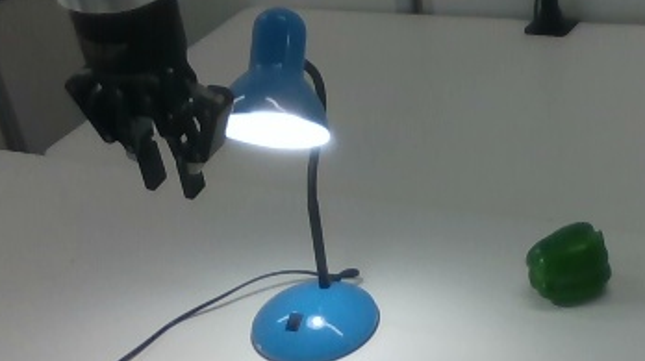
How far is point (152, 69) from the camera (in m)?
0.802
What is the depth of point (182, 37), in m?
0.818
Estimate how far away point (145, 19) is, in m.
0.779
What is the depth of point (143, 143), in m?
0.890
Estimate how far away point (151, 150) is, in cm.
89.9
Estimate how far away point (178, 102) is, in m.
0.833
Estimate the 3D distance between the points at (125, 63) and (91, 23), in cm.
3.6
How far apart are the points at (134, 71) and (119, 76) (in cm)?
1.2
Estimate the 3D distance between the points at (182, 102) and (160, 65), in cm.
3.9
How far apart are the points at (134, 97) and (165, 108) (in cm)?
2.7
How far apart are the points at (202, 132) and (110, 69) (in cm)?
8.2
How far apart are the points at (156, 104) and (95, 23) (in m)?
0.079
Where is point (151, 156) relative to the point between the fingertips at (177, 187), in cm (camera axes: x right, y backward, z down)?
-1.8, 1.2, -2.4
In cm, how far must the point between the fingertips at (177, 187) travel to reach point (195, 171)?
4.1
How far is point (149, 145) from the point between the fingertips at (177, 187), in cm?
4.1
